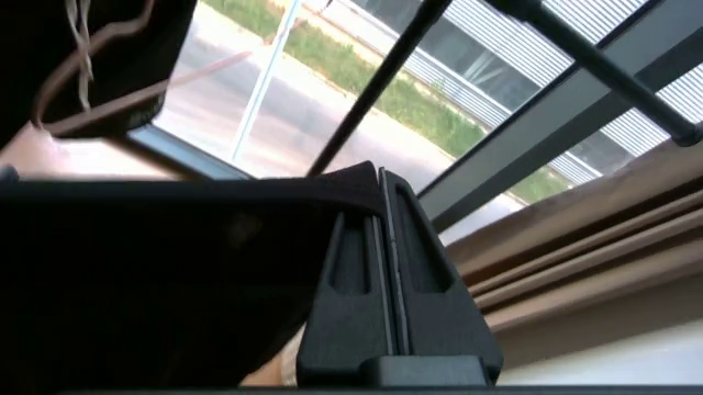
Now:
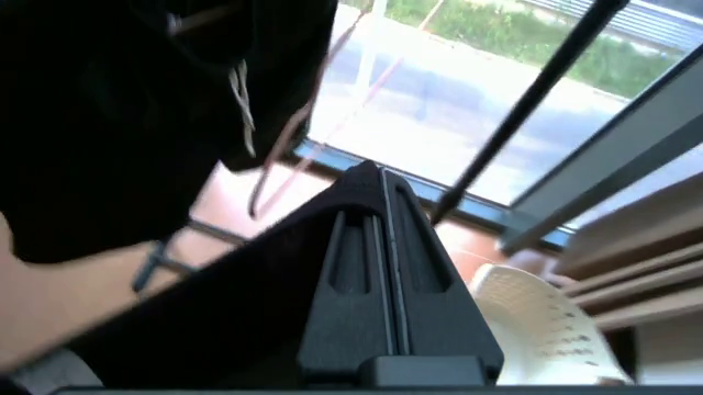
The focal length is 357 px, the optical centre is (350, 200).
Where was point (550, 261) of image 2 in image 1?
hidden
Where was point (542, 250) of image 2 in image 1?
hidden
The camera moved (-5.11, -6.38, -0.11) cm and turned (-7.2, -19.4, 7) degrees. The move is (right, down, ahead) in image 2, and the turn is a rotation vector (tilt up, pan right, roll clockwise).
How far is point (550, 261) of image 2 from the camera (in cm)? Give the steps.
Same point in image 1: hidden, so can't triangulate
Depth ≈ 98.5 cm
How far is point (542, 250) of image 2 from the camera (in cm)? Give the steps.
Same point in image 1: hidden, so can't triangulate
Depth ≈ 100.0 cm
